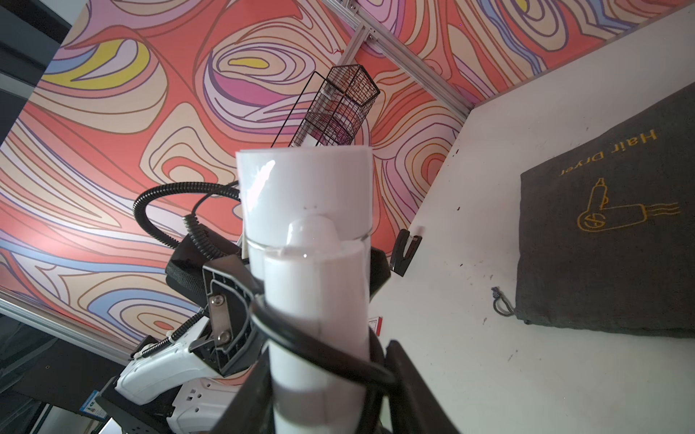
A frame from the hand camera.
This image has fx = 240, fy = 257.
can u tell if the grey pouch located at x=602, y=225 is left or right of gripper right
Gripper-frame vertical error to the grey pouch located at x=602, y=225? 1.8 in down
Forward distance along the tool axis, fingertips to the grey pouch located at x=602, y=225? 7.4 in
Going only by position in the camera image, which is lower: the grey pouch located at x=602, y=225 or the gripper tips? the gripper tips
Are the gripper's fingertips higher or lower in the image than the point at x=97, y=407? higher
